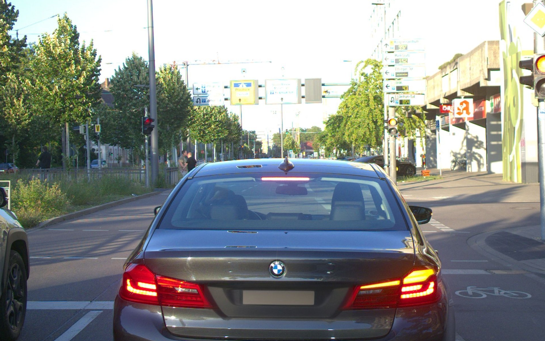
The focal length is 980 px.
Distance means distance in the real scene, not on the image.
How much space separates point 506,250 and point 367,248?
36.5ft

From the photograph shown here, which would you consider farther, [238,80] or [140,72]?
[238,80]

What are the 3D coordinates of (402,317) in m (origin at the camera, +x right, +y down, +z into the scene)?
(0.61, 0.68, 4.57)

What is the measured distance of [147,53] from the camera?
172 ft

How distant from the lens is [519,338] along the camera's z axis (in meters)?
8.28

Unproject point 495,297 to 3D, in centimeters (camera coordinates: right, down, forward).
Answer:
(241, 136, 1057)

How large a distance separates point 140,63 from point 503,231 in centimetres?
3534

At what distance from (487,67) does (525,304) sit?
40496mm

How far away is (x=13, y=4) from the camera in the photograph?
26.2m

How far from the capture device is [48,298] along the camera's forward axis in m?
10.2

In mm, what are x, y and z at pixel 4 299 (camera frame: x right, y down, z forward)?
(-2007, 961, 7313)

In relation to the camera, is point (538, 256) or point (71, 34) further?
point (71, 34)

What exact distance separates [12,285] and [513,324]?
4.42 metres

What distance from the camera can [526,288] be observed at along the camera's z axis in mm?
11302

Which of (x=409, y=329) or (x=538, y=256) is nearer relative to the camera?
(x=409, y=329)

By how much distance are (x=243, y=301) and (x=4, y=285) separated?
3.23m

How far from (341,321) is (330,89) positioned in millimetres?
70878

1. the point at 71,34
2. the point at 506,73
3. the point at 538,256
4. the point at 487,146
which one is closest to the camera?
the point at 538,256

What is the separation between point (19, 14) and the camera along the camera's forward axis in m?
26.6

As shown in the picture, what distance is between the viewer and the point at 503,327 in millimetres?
8746

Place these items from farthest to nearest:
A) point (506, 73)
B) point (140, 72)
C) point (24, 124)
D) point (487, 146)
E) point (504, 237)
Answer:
point (24, 124) > point (487, 146) > point (140, 72) > point (506, 73) > point (504, 237)

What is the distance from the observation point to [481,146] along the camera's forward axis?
204 feet

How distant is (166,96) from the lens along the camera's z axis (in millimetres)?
51652
